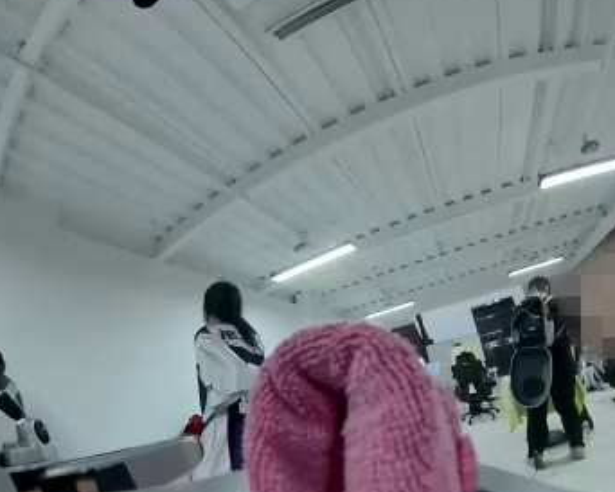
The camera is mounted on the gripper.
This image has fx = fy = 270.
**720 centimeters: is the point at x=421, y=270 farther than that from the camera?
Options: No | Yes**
No

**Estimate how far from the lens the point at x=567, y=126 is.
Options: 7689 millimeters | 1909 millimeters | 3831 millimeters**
1909 millimeters

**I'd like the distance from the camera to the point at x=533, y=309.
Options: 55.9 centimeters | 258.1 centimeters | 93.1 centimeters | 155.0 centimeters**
155.0 centimeters

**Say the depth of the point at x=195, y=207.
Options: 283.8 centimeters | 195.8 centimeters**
283.8 centimeters

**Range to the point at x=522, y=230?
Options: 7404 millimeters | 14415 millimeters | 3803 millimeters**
3803 millimeters

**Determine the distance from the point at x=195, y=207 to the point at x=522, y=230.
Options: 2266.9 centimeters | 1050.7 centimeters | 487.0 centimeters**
487.0 centimeters

